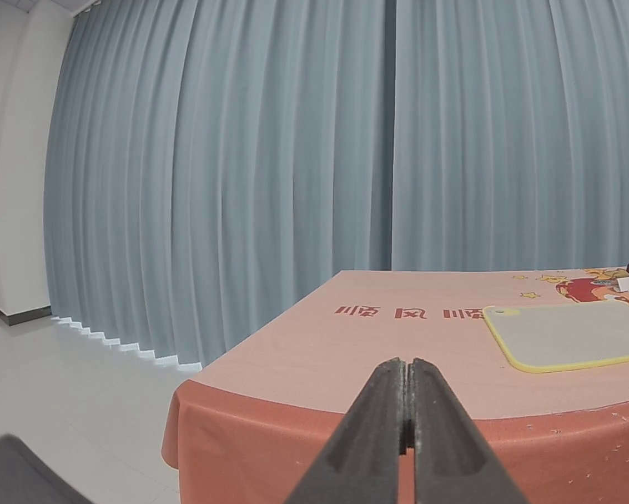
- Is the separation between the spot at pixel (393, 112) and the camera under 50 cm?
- no
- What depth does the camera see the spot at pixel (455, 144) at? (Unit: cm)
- ~106.9 cm
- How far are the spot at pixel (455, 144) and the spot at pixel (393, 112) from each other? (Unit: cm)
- ~30.6 cm
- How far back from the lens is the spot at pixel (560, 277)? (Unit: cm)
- ~51.1 cm
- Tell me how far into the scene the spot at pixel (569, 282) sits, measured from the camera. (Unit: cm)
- ~46.6 cm
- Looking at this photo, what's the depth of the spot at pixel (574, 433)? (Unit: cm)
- ~13.1 cm
